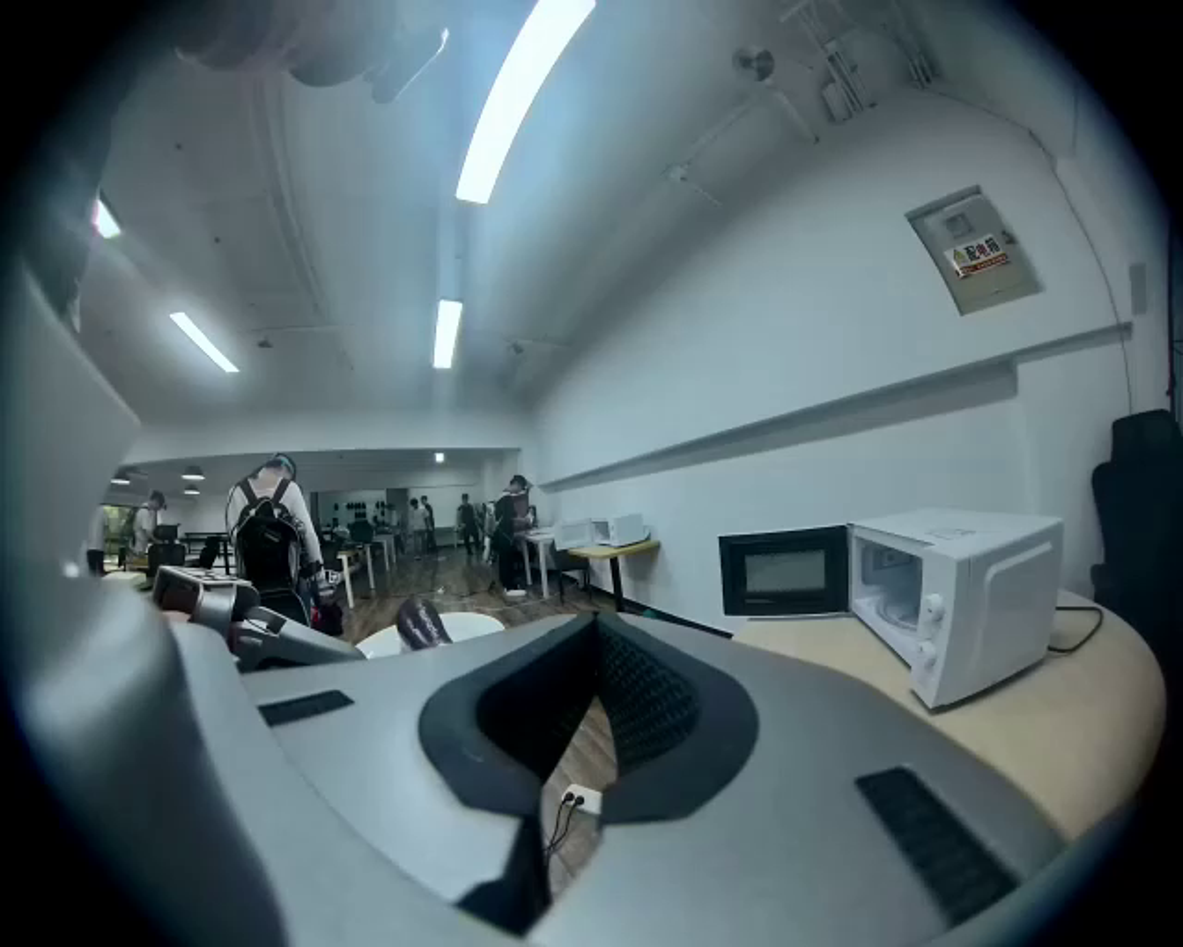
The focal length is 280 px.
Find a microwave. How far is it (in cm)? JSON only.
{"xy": [614, 531], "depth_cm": 230.3}
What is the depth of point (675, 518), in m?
2.214
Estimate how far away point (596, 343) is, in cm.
284.5
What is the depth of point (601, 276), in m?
2.314
